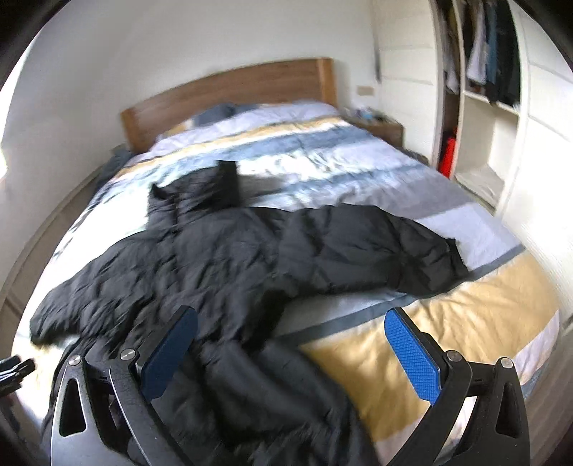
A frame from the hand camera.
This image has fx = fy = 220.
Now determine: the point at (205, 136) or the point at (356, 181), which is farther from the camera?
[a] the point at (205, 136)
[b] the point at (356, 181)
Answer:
a
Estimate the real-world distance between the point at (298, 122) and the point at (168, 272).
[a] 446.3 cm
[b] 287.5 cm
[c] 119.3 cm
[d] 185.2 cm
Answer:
c
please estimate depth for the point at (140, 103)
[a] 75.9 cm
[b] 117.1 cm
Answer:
b
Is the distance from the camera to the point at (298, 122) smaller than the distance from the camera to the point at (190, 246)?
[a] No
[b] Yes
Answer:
a
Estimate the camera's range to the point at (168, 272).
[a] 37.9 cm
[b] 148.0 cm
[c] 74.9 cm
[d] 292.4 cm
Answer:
a
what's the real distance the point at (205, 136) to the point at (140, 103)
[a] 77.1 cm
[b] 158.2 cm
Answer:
a
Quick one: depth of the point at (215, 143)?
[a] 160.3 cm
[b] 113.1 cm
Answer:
b
